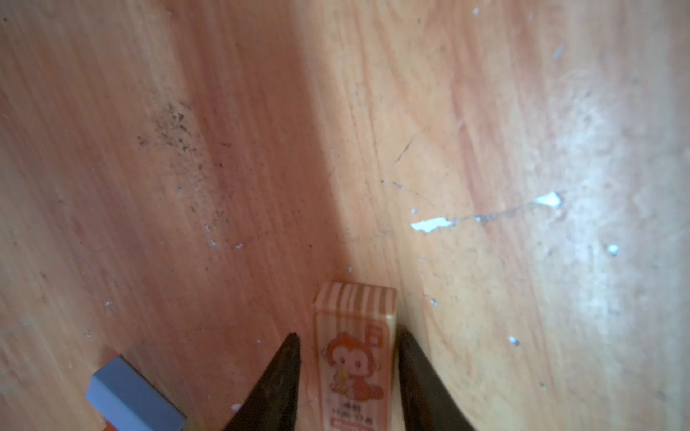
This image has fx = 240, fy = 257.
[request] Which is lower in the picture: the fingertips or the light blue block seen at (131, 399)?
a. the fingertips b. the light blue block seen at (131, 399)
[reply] b
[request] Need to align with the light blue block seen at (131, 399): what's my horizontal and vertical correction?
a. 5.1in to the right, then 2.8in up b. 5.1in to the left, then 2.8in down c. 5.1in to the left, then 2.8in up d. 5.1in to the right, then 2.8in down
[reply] b
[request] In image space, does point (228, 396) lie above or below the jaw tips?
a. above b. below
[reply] b
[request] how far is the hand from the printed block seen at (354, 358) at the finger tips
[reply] 0.5in
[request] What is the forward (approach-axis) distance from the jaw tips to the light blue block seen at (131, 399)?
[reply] 0.7in
